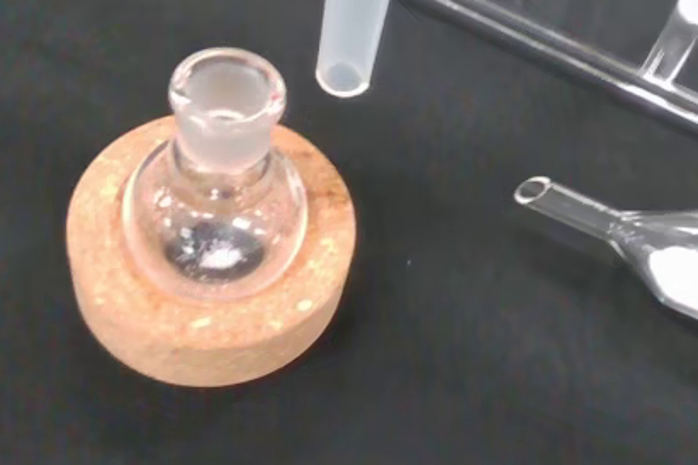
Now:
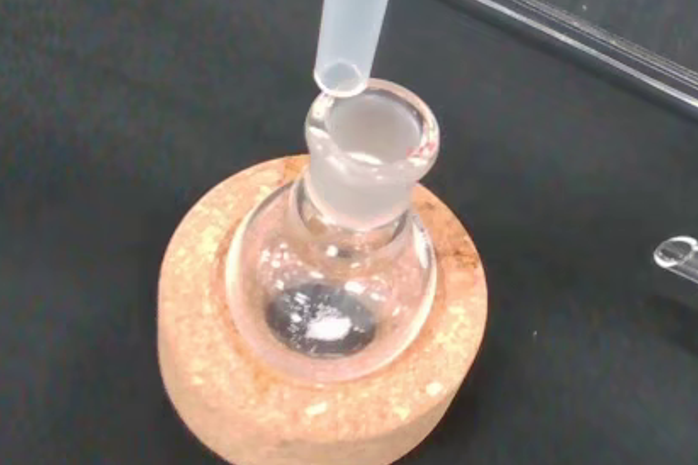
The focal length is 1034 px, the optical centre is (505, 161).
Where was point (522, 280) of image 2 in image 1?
[400, 218]
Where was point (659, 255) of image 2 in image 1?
[519, 193]
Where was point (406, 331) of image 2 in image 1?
[283, 260]
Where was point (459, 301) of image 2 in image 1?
[329, 233]
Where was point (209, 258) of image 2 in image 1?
[110, 200]
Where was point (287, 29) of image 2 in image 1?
[195, 1]
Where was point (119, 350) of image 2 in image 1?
[41, 280]
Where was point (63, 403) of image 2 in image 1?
out of view
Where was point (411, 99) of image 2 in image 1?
[259, 62]
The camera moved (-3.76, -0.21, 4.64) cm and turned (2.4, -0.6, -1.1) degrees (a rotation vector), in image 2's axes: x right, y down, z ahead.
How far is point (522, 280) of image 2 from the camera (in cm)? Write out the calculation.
Match in image 1: (400, 218)
Lens distortion: small
Corrected for the turn = (400, 218) rotated by (-2.4, 0.6, 1.1) degrees = (409, 260)
Parallax in x = 409 - 522 = -113 px
Pixels from centre = 409 - 505 = -96 px
Depth = (focal length · move right - pixels from centre · move ahead) / parallax = (1034 · (-3.76) - (-96) · 4.64) / (-113) = (-3887.84 - (-445.44)) / (-113) = -3442.4 / (-113) = 30.5 cm
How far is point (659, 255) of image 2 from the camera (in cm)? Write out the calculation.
Match in image 1: (519, 193)
Lens distortion: small
Corrected for the turn = (519, 193) rotated by (-2.4, 0.6, 1.1) degrees = (529, 237)
Parallax in x = 529 - 659 = -130 px
Pixels from centre = 529 - 505 = 24 px
Depth = (focal length · move right - pixels from centre · move ahead) / parallax = (1034 · (-3.76) - 24 · 4.64) / (-130) = (-3887.84 - 111.36) / (-130) = -3999.2 / (-130) = 30.8 cm
